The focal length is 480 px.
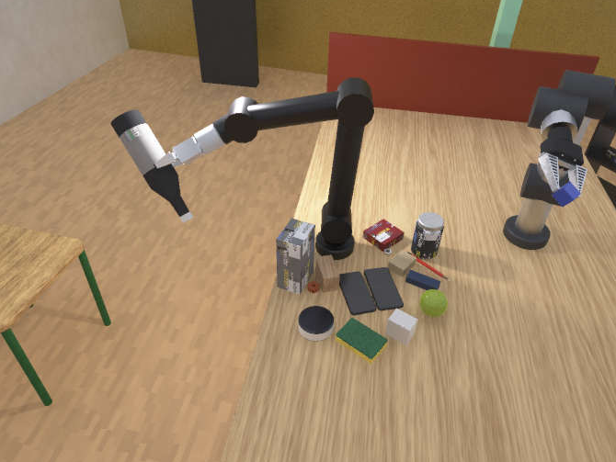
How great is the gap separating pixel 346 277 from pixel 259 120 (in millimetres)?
466

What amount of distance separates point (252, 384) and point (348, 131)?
60.3cm

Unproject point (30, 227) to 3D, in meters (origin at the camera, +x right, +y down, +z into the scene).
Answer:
(-1.460, -0.020, 2.584)

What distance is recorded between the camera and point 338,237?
129.0 cm

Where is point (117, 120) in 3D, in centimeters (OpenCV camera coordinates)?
(-46.4, -27.0, 117.8)

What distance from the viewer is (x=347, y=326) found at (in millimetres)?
1130

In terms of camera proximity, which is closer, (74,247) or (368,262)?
(368,262)

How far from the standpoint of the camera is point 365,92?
1044 millimetres

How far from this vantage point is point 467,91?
197.5 cm

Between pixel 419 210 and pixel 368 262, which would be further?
pixel 419 210

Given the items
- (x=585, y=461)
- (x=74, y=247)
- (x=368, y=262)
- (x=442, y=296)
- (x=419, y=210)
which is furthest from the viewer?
(x=74, y=247)

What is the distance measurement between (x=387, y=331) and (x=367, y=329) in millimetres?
50

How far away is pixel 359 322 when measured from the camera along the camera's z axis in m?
1.138

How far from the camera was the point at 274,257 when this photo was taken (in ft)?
7.999

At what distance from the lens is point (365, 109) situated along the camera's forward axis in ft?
3.431

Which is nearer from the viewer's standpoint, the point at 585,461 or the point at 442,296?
the point at 585,461

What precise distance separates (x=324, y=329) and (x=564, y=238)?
0.842 m

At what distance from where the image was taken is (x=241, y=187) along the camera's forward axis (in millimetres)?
2902

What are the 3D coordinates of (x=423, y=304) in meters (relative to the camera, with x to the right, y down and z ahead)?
(0.284, 0.181, 1.162)

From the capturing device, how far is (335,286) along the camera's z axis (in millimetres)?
1238

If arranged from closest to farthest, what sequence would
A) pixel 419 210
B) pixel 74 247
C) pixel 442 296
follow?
pixel 442 296, pixel 419 210, pixel 74 247

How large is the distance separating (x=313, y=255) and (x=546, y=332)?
611mm

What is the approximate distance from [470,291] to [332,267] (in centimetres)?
37.4
